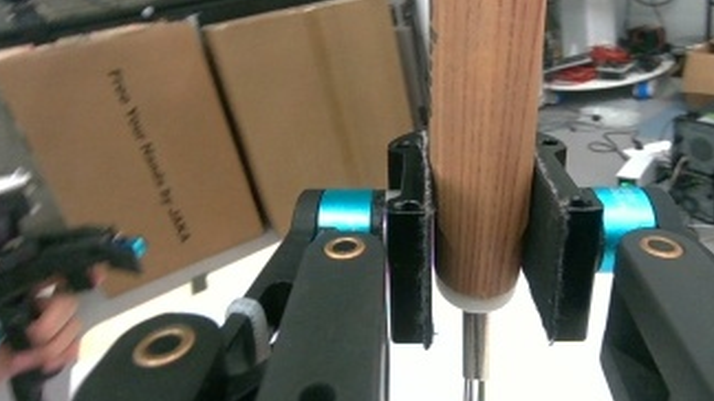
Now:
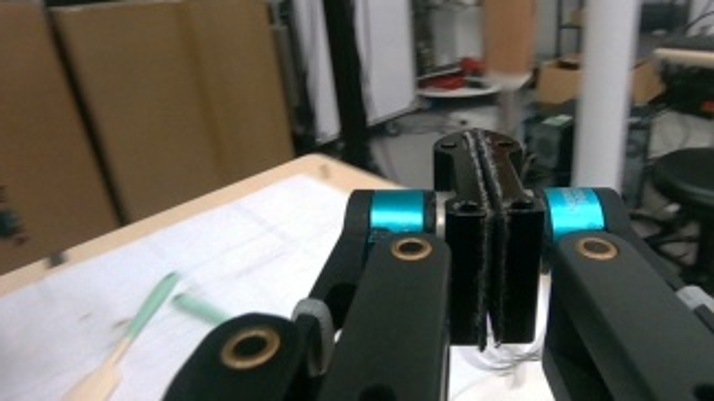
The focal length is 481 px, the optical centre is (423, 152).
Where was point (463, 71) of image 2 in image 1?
[595, 62]
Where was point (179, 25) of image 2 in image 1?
[310, 34]
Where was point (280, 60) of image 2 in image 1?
[404, 61]
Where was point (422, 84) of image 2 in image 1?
[548, 78]
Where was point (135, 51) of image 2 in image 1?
[272, 62]
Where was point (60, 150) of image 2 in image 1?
[212, 156]
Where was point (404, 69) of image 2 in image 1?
hidden
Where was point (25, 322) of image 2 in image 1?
hidden
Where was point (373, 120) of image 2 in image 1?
hidden
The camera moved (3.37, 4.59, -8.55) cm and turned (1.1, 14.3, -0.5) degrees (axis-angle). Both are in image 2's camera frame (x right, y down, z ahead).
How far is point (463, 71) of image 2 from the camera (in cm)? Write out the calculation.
Match in image 1: (595, 62)
Lens distortion: small
With the camera's turn undone = (595, 62) rotated by (-1.1, -14.3, 0.5) degrees = (469, 77)
Shift in x = 469 - 463 = 6 px, too small to triangulate
Depth by eye ~ 320.2 cm
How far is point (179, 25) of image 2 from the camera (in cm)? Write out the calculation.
Match in image 1: (310, 34)
Lens distortion: small
With the camera's turn undone = (310, 34) rotated by (-1.1, -14.3, 0.5) degrees = (174, 31)
Shift in y = 31 - 25 = 6 px, too small to triangulate
Depth by eye ~ 185.0 cm
